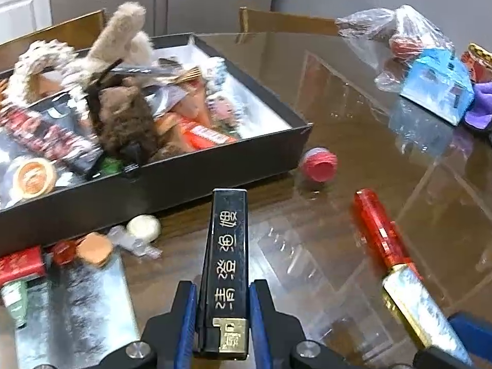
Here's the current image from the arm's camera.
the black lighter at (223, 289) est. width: 0.018 meters
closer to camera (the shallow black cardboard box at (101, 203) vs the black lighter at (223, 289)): The black lighter
